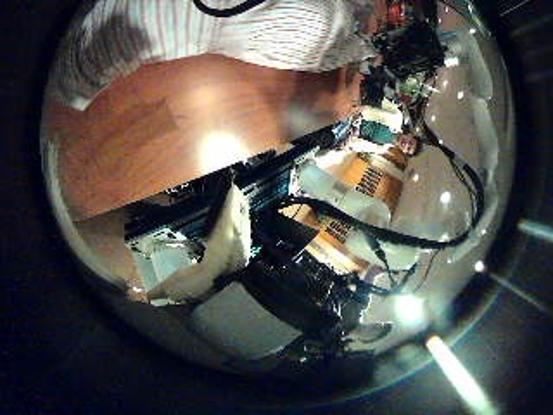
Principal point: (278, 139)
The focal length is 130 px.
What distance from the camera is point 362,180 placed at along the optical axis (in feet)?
16.20

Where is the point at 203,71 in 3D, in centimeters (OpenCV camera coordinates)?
(-6.5, -5.9, 9.5)

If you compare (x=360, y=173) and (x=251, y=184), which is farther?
(x=360, y=173)

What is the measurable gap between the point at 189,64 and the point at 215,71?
24 mm

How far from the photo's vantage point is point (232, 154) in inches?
6.17

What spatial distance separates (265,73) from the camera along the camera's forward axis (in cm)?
13.8

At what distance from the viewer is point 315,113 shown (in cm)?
24.9

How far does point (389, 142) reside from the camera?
0.94m

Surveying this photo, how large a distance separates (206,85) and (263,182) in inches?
10.98

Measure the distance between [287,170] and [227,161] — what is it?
248mm

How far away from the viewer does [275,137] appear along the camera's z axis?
0.20m

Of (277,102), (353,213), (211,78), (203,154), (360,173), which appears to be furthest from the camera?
(360,173)

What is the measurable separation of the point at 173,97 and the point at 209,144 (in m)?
0.06

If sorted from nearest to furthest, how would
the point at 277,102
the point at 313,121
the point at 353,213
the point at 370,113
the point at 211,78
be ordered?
the point at 211,78, the point at 277,102, the point at 313,121, the point at 353,213, the point at 370,113

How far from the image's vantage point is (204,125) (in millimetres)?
118

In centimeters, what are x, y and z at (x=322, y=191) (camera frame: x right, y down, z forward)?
(12.8, 14.9, 35.7)

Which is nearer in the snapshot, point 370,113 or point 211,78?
point 211,78

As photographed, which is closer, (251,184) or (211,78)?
(211,78)

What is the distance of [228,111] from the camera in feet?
0.43

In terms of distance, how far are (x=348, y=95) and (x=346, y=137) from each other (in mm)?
569

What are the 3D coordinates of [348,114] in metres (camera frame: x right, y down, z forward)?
(0.231, -0.083, 0.398)

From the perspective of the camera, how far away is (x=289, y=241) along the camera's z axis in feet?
1.10

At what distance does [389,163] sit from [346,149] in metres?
6.04
